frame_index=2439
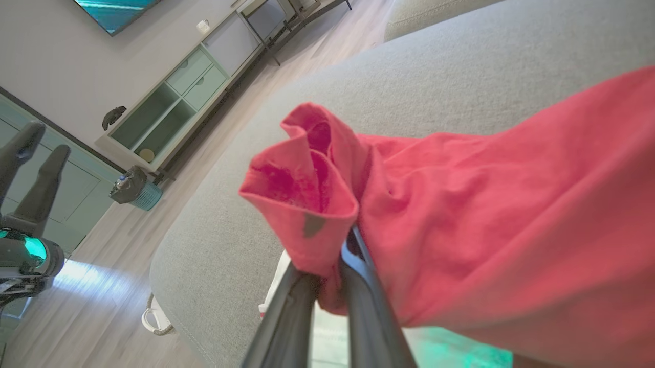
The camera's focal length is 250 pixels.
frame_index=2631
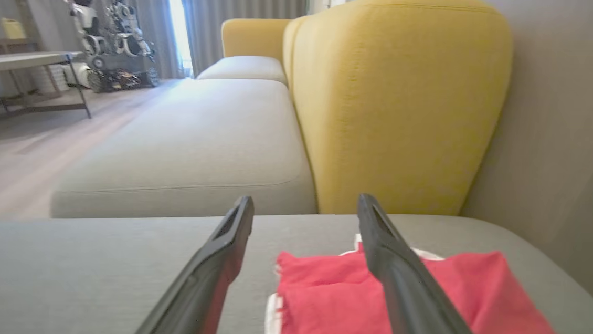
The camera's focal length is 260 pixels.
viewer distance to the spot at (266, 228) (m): 0.35
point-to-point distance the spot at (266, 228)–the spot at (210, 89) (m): 0.98
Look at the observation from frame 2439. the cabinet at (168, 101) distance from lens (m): 1.81
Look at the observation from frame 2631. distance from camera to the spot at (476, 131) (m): 0.44
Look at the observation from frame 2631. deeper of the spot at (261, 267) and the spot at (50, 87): spot at (50, 87)
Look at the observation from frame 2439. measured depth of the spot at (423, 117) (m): 0.21
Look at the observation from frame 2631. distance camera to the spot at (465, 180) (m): 0.49
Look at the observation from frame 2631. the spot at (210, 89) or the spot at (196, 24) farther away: spot at (196, 24)
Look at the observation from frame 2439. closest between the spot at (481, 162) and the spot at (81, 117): spot at (481, 162)
